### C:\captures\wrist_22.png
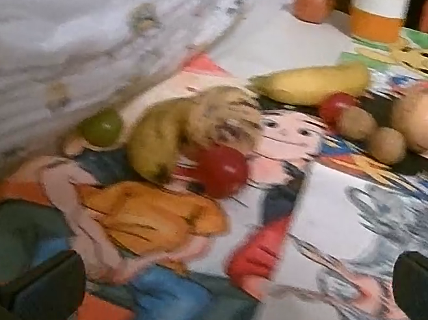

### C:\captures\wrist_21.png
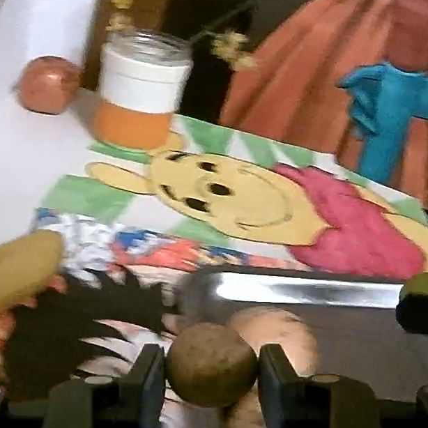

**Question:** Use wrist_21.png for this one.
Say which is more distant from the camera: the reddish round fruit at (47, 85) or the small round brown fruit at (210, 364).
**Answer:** the reddish round fruit

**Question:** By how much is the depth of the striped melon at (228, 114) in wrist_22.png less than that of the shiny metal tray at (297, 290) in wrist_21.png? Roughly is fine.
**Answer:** 5 centimeters

